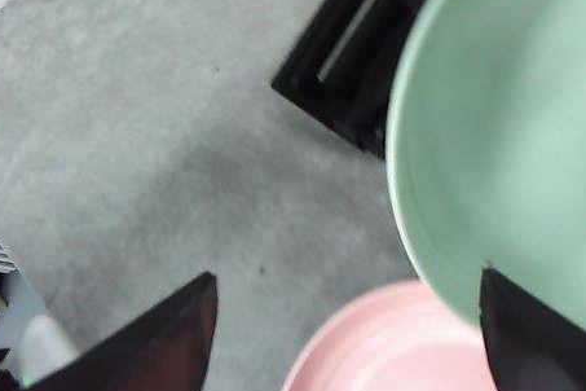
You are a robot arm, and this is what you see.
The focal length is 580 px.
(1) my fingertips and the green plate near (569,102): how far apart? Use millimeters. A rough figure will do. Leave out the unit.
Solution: 193
